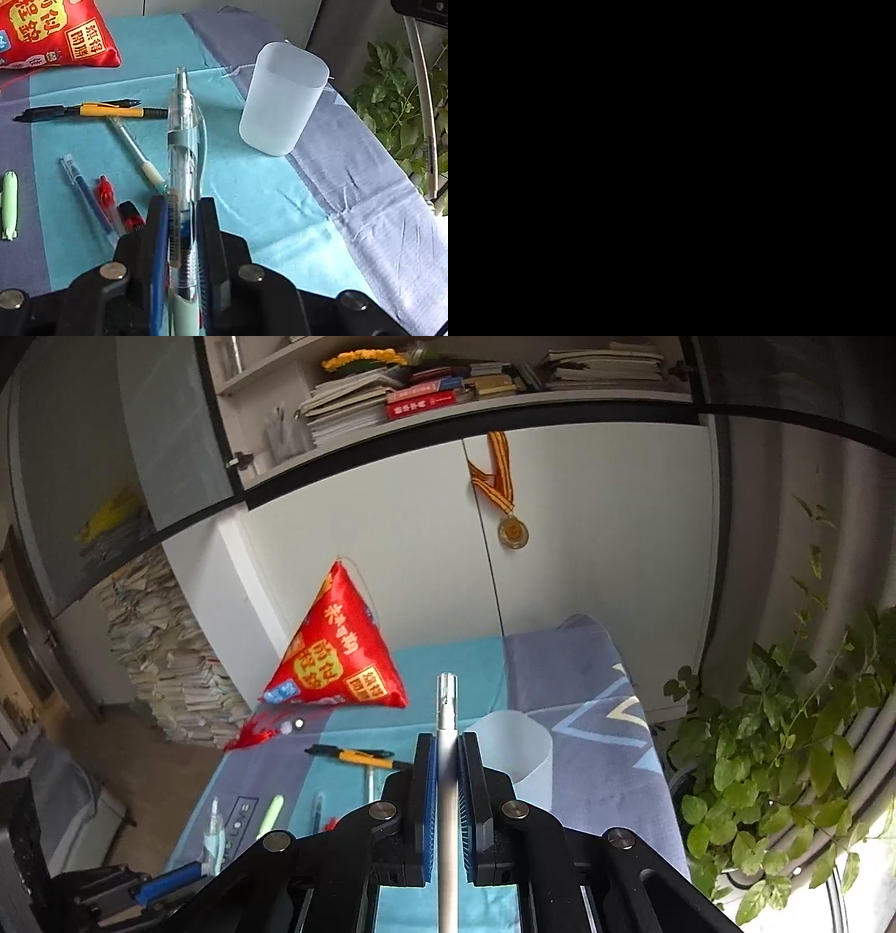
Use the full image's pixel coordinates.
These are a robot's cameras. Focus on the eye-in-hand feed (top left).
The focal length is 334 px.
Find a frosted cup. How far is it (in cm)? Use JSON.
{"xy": [280, 105], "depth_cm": 30.4}
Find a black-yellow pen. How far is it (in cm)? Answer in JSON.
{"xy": [98, 111], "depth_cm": 33.8}
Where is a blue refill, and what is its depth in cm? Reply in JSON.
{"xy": [87, 191], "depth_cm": 27.7}
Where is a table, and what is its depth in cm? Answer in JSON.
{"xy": [238, 202], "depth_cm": 29.9}
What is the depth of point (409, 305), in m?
0.225
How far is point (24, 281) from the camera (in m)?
0.214
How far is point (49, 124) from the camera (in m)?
0.338
